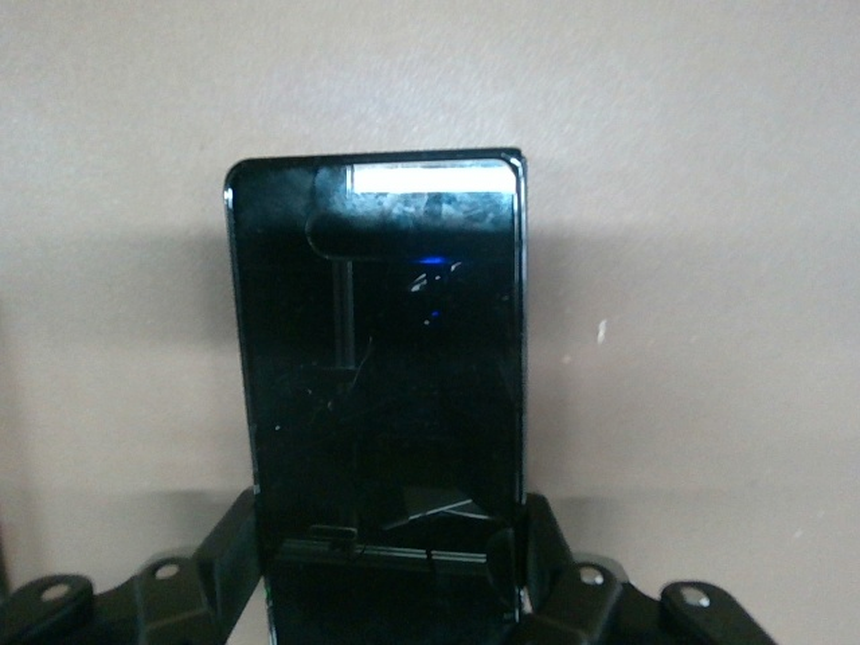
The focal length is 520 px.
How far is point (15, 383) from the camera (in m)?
0.142
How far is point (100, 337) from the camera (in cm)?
13.9
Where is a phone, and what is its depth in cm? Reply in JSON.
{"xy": [380, 262], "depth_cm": 12.6}
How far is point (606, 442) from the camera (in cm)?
14.3
